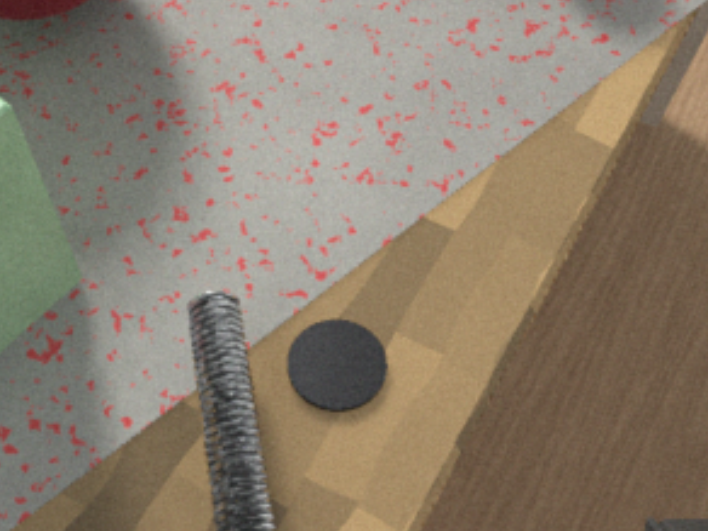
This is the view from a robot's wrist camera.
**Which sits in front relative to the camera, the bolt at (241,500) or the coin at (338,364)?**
The bolt

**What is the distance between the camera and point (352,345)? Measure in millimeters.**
199 millimeters

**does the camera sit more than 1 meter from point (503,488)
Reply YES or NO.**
NO

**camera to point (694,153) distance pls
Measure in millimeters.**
1077 millimeters

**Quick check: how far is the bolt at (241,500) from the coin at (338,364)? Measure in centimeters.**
4.6 centimeters

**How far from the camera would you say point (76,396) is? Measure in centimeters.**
19.0 centimeters

